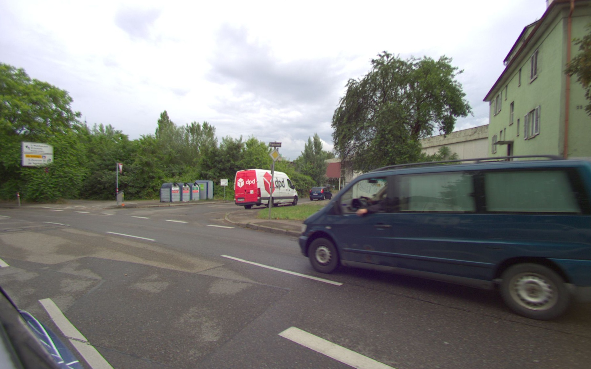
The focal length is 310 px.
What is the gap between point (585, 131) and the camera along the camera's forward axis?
39.3 ft

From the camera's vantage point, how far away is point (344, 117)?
1490 centimetres

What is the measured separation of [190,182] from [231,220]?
21.8m

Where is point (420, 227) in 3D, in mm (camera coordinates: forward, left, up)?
(4358, -1837, -603)

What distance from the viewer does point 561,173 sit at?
3.44 meters

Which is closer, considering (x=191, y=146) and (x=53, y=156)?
(x=53, y=156)

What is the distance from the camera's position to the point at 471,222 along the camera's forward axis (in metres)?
3.92

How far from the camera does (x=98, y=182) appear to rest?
3357cm

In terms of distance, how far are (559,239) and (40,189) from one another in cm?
3064

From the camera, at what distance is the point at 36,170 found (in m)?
29.4

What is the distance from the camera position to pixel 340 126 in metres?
14.8

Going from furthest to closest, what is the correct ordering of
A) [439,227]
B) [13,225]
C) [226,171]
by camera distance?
[226,171], [13,225], [439,227]

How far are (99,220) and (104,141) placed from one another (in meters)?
28.5

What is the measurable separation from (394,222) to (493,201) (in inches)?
50.1

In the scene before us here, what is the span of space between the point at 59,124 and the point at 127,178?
8518 mm

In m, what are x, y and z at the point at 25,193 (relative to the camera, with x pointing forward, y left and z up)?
(24.71, 21.34, -0.82)

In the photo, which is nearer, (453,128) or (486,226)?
(486,226)

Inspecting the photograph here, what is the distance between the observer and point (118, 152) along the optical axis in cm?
3613

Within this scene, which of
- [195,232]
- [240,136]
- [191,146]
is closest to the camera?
[195,232]

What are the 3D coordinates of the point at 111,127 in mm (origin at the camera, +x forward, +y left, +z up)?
(43279, 25236, 7634)

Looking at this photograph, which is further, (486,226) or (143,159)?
(143,159)

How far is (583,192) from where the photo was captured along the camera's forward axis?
10.7 feet

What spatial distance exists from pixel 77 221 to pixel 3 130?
57.1 ft
